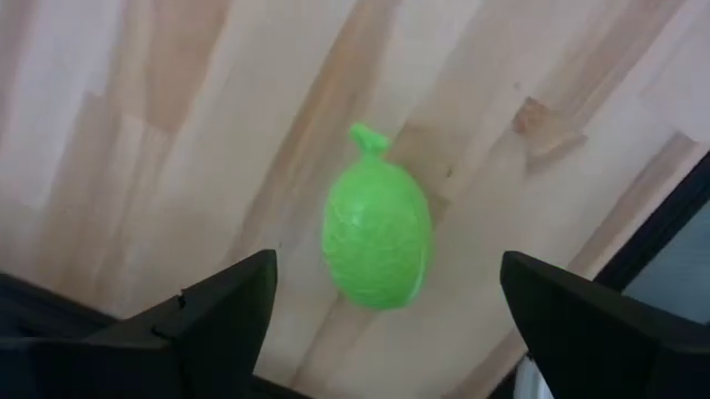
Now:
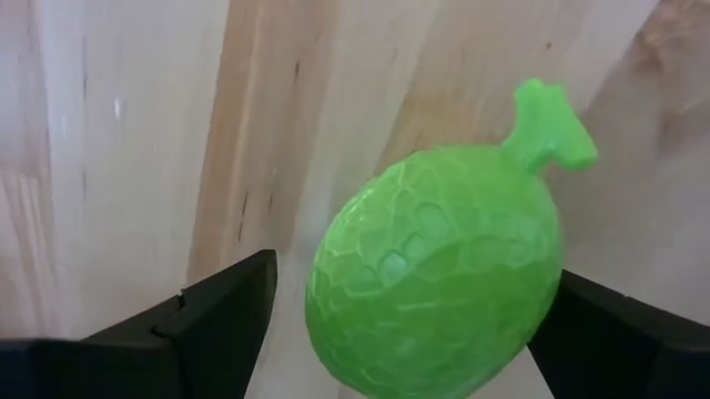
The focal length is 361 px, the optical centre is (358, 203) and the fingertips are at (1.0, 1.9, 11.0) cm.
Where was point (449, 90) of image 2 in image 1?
[428, 125]
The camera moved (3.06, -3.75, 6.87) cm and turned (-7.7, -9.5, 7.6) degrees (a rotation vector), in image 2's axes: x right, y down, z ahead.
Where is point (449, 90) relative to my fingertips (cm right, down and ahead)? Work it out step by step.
In image 1: (428, 125)
Lens distortion: small
Corrected for the turn = (428, 125) rotated by (7.7, 9.5, -7.6) degrees = (482, 54)
Shift in y = 54 - 90 = -36 px
Pixels from centre = 54 - 203 = -149 px
Depth = (focal length * move down - pixels from centre * move ahead) / shift = (361 * (-3.75) - (-149) * 6.87) / (-36) = (-1353.75 - (-1023.63)) / (-36) = -330.12 / (-36) = 9.2 cm
Right of the camera = (x - centre x) * depth / focal length = (449 - 358) * 9.2 / 361 = 2.3 cm
Down from the camera = (y - centre y) * depth / focal length = (90 - 203) * 9.2 / 361 = -2.9 cm
Offset = (right, down, depth) - fingertips = (2.3, -2.9, 9.2) - (1.0, 1.9, 11.0) = (1.3, -4.8, -1.8) cm
Between the fingers? no
